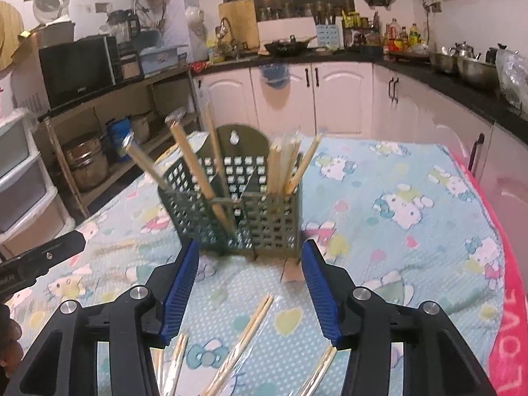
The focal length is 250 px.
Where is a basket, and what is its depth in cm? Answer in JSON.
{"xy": [268, 222], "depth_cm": 28.8}
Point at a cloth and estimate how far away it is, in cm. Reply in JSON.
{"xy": [398, 214], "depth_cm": 34.5}
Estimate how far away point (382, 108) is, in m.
1.26
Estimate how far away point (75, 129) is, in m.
1.13
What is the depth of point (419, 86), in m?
0.71
